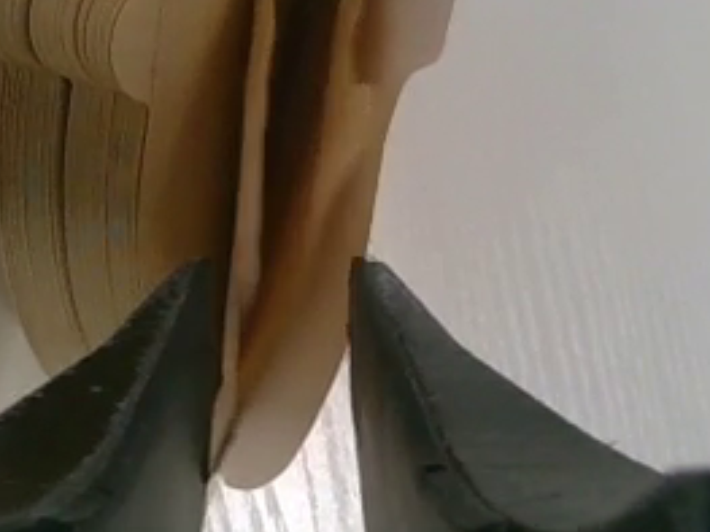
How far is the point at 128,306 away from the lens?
0.17 metres

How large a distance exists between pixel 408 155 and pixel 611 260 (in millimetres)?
62

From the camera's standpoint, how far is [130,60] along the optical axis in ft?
0.46

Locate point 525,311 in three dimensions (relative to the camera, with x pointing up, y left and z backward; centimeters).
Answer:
(-1.1, -4.2, -27.1)

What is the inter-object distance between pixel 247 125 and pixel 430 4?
1.57 inches

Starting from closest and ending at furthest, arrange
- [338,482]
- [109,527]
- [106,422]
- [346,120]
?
[109,527]
[106,422]
[346,120]
[338,482]

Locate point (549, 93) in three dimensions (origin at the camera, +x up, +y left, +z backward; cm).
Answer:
(4.5, -5.0, -27.3)

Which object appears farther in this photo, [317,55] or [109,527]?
[317,55]

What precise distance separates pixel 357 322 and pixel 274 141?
48mm

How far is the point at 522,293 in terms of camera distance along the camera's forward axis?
271mm

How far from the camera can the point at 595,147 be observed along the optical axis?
10.93 inches

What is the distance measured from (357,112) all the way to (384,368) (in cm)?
5.7

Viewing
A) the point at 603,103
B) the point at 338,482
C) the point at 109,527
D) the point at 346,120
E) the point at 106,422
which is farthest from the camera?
the point at 603,103

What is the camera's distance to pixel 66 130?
0.15 meters

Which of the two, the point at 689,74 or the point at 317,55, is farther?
the point at 689,74

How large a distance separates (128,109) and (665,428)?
7.50 inches

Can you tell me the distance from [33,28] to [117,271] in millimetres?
43

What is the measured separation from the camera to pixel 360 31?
158 millimetres

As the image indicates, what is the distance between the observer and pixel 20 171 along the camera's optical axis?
0.15 m

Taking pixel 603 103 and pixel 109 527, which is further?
pixel 603 103

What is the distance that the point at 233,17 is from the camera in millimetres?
160

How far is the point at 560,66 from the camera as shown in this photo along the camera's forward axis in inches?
10.78

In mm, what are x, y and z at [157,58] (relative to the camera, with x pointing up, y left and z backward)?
(29, 27, -144)
